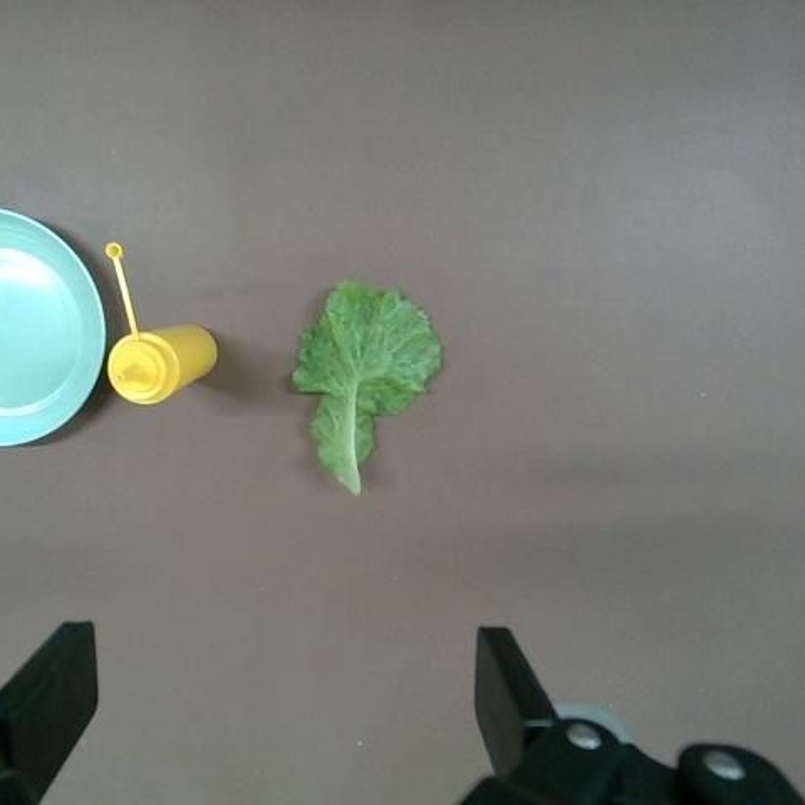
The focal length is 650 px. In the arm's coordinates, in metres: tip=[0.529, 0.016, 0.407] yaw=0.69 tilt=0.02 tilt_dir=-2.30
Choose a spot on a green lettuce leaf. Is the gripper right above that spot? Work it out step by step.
Green lettuce leaf: pixel (369, 356)
Spot straight below the gripper: (327, 420)
Error right in the image ≈ 0.036 m
Error up in the image ≈ 0.053 m
Image right, in the arm's axes = (cos(yaw), sin(yaw)) = (cos(0.69), sin(0.69)) = (0.771, 0.637)
Image up, in the arm's axes = (-sin(yaw), cos(yaw)) = (-0.637, 0.771)
Move = error right × image right + error up × image up = 0.036 × (0.771, 0.637) + 0.053 × (-0.637, 0.771) = (-0.006, 0.064) m
Target = tip + move = (0.529, 0.016) + (-0.006, 0.064) = (0.523, 0.080) m
Distance to move = √((-0.006)² + 0.064²) = 0.064 m
Lined up (within 0.02 m)? 0.064 ≥ 0.02, so no
